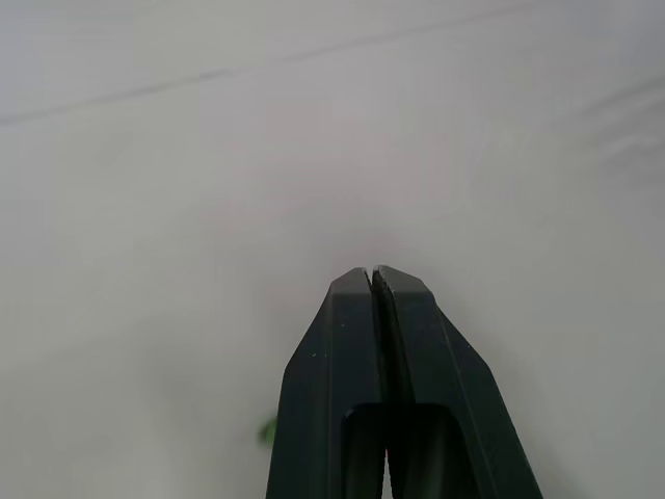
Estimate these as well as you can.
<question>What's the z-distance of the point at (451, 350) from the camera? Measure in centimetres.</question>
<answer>6.5 cm</answer>
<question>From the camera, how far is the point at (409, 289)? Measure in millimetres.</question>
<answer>76 mm</answer>
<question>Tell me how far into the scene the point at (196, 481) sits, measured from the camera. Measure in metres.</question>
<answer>0.094 m</answer>
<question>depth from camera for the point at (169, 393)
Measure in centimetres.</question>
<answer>11.0 cm</answer>
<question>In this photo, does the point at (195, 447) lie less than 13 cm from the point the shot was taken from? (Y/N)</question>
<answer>Y</answer>
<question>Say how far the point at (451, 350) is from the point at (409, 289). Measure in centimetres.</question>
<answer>1.5 cm</answer>
